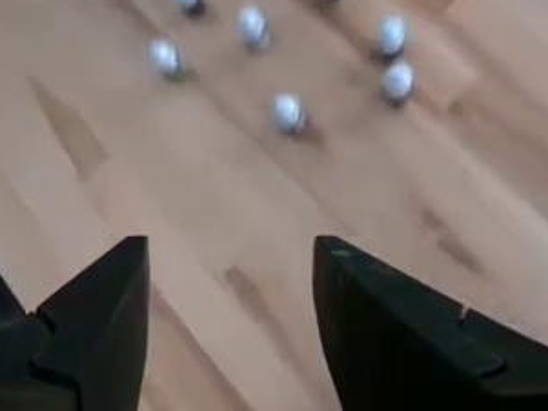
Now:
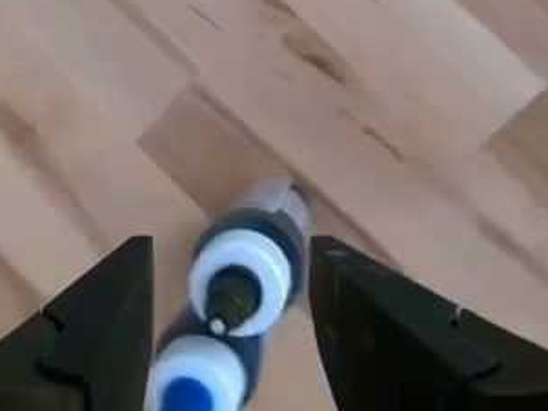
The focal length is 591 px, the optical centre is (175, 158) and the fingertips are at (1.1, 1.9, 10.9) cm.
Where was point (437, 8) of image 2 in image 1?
[541, 231]
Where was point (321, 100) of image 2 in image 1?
[463, 284]
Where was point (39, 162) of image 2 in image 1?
[262, 314]
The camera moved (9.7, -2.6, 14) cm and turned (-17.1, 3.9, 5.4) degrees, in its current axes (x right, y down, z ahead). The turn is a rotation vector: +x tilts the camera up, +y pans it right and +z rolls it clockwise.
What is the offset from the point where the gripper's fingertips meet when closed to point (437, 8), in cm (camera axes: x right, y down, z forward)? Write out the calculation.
In image 1: (541, 231)
Lens distortion: too large to triangulate
Estimated depth ≈ 22.5 cm
Right of the camera ≈ 10.1 cm
Down from the camera ≈ -5.8 cm
From the fingertips = (right, down, depth) - fingertips = (10.1, -5.8, 22.5) - (1.1, 1.9, 10.9) = (9.0, -7.7, 11.6) cm
If I closed now, would that point be between the fingertips? no
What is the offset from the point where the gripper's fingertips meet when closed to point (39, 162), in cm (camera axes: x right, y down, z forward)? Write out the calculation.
In image 1: (262, 314)
Lens distortion: small
Without the rotation = (262, 314) rotated by (17.1, -3.9, -5.4) degrees = (225, 127)
Parallax in x = 225 - 39 = 186 px
Pixels from centre = 225 - 175 = 50 px
Depth = (focal length · move right - pixels from centre · move ahead) / parallax = (591 · 9.7 - 50 · 14) / 186 = (5732.7 - 700) / 186 = 5032.7 / 186 = 27.1 cm
Right of the camera = (x - centre x) · depth / focal length = (39 - 175) · 27.1 / 591 = -6.2 cm
Down from the camera = (y - centre y) · depth / focal length = (162 - 158) · 27.1 / 591 = 0.2 cm
From the fingertips = (right, down, depth) - fingertips = (-6.2, 0.2, 27.1) - (1.1, 1.9, 10.9) = (-7.3, -1.7, 16.2) cm
If I closed now, would that point be between the fingertips? no
